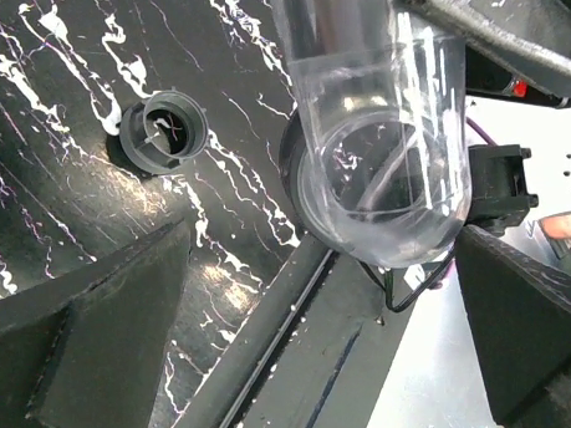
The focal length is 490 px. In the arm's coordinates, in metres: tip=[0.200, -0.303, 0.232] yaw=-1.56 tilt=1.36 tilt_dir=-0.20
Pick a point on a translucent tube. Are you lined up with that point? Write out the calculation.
Translucent tube: at (378, 76)
Where the gripper would land if lowered straight down: (320, 234)
Offset right in the picture ≈ -0.026 m (measured parallel to the ground, though from here the point appears right of the landing spot)
Offset up in the picture ≈ 0.023 m
Picture right, in the arm's axes = (cos(yaw), sin(yaw)) = (cos(-1.56), sin(-1.56)) = (0.011, -1.000)
Picture up, in the arm's axes = (-sin(yaw), cos(yaw)) = (1.000, 0.011)
Move = offset right * picture right + offset up * picture up = -0.026 * (0.011, -1.000) + 0.023 * (1.000, 0.011) = (0.023, 0.026) m
Target = tip + move = (0.200, -0.303) + (0.023, 0.026) = (0.223, -0.277) m
Distance to move = sqrt(0.023^2 + 0.026^2) = 0.035 m
Lined up (within 0.02 m)? 0.035 >= 0.02, so no
